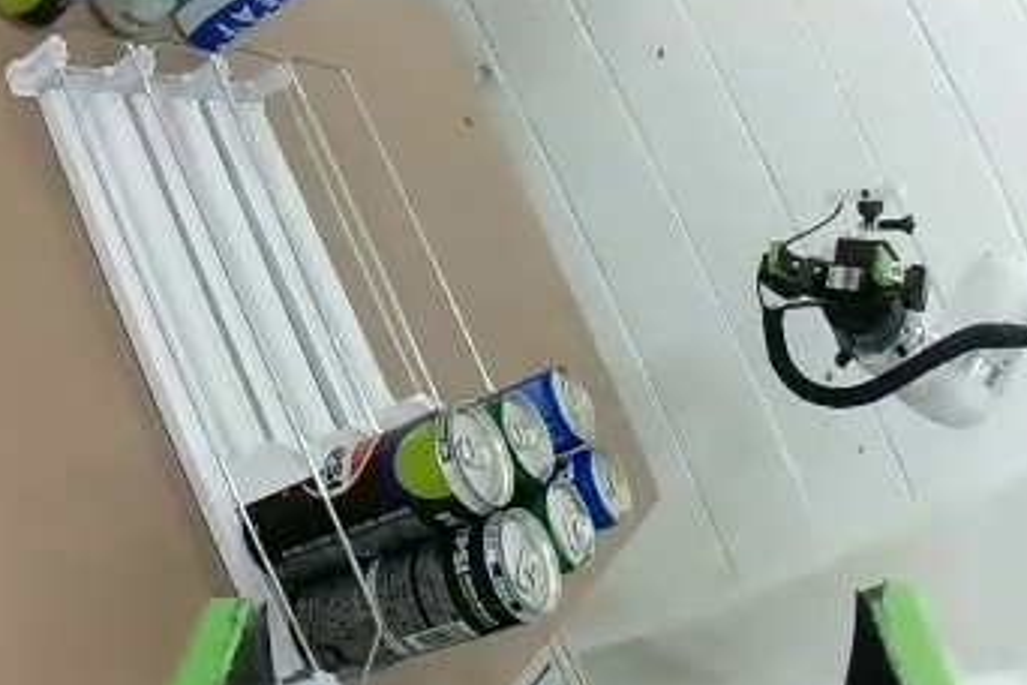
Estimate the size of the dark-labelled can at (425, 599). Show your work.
Actual size ≈ 13.4 cm
Endpoints: (310, 643), (555, 551)
Size in the image = sqrt((555 - 310)^2 + (643 - 551)^2) = 262 px
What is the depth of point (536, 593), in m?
0.497
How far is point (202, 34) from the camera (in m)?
0.733
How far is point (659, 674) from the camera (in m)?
2.055
